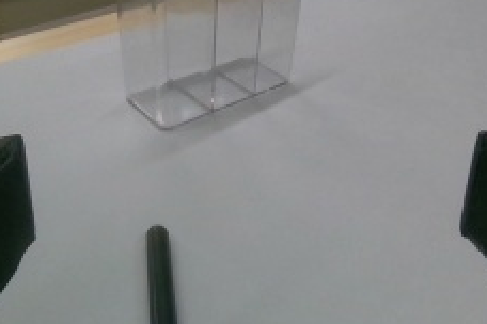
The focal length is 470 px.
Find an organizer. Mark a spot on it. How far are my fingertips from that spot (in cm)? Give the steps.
Where the fingertips would meet: pixel (240, 152), depth ≈ 11.4 cm
Organizer: pixel (208, 5), depth ≈ 29.4 cm
Forward = object depth − fingertip depth = 29.4 − 11.4 = 18.0 cm
Right of the fingertips ≈ -0.5 cm
Down from the fingertips ≈ -8.2 cm
Total distance = √(forward² + right² + down²) = √(18.0² + (-0.5)² + (-8.2)²) = 19.8 cm
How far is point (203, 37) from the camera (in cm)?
30.5
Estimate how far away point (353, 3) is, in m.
0.544
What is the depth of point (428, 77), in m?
0.396
